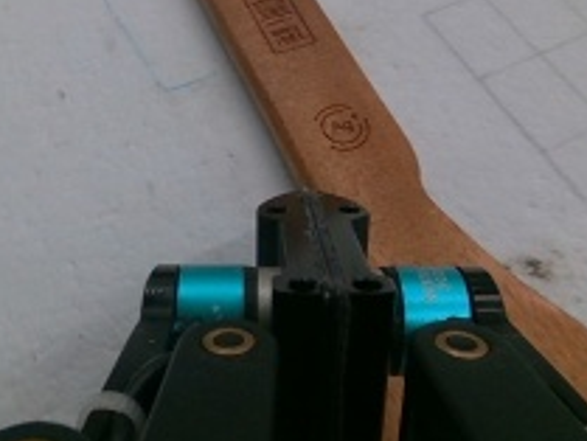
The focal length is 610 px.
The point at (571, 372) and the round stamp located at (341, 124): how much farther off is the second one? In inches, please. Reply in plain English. Around 0.9 inches deeper.
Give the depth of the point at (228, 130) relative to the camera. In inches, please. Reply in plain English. Roughly 5.4 inches.
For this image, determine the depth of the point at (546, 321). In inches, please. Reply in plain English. 4.3 inches.
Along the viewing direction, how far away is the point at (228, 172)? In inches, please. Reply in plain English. 5.2 inches from the camera.
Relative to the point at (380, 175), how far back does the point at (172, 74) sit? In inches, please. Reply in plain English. The point at (172, 74) sits 1.2 inches further back.
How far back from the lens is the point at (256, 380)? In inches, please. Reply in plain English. About 2.5 inches.
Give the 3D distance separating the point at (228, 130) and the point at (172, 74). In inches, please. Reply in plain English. About 0.8 inches, straight-line.
